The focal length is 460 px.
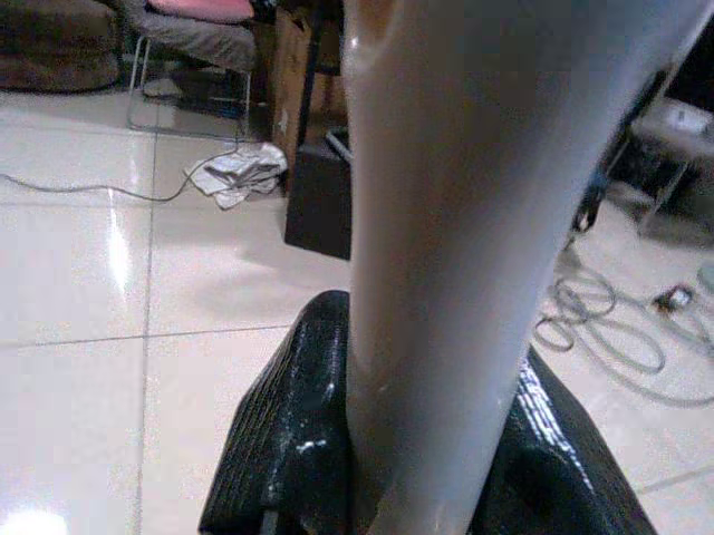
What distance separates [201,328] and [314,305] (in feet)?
3.088

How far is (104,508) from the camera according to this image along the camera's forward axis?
0.667m

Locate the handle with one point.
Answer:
[446, 246]

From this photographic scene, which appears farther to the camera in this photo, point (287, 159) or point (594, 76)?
point (287, 159)

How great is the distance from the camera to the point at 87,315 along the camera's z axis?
91.4 centimetres

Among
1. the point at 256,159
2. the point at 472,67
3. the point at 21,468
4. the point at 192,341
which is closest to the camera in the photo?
the point at 472,67

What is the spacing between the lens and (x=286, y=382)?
0.060 m

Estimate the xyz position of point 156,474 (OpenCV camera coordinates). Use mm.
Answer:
(-321, 327, 717)

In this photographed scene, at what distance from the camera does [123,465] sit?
2.353ft

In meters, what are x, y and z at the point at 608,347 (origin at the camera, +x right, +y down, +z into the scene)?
(0.652, 0.208, 1.188)

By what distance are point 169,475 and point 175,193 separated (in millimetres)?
834

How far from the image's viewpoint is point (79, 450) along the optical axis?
721mm

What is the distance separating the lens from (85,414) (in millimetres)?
766

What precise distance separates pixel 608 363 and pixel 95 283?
4.016 feet

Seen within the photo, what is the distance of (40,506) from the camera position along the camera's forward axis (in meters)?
0.651

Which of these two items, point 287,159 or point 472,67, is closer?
point 472,67

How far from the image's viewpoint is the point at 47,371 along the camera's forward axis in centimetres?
80.8
